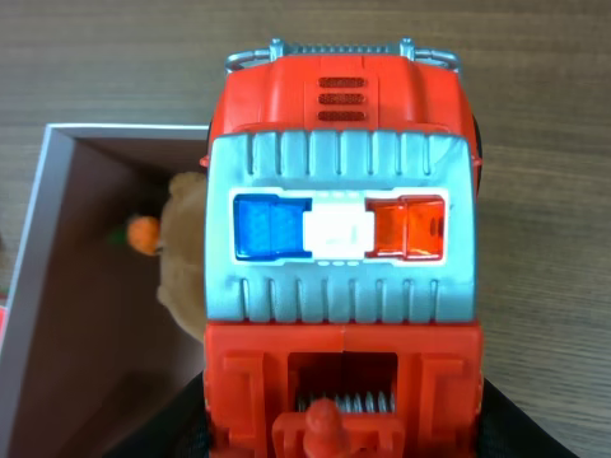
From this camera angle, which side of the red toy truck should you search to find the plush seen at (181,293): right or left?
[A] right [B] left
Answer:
B
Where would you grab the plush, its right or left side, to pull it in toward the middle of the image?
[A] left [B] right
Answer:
B
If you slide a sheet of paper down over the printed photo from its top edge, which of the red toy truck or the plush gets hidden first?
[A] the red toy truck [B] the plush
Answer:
A
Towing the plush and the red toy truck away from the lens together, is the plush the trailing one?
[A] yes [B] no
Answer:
B
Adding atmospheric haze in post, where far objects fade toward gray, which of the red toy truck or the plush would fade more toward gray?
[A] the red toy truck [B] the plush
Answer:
B
